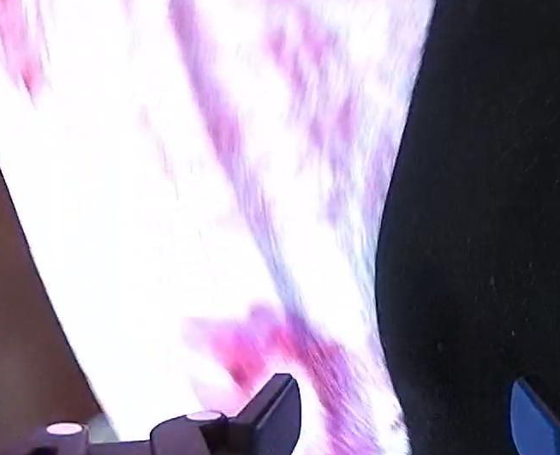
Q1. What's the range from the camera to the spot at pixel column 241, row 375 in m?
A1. 0.222 m

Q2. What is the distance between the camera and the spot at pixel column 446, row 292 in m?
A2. 0.240 m

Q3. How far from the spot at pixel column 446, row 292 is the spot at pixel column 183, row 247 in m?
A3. 0.100 m

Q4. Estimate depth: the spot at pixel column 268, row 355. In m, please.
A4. 0.224 m

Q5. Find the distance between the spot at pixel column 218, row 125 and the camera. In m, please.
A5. 0.224 m

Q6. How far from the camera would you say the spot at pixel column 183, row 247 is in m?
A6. 0.219 m

